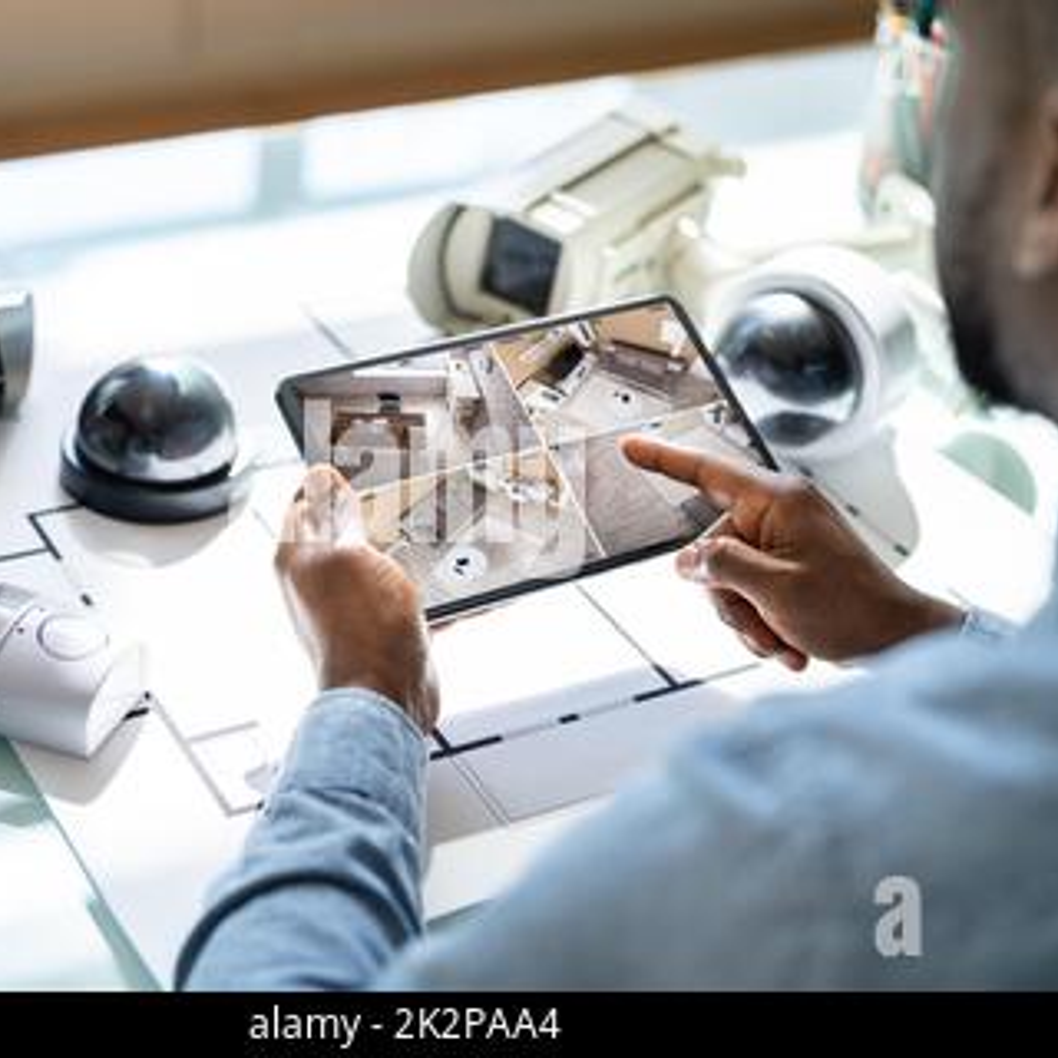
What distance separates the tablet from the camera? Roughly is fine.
Approximately 175cm.

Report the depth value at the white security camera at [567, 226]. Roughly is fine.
Approximately 195cm.

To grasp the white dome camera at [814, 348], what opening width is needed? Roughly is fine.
Approximately 12cm.

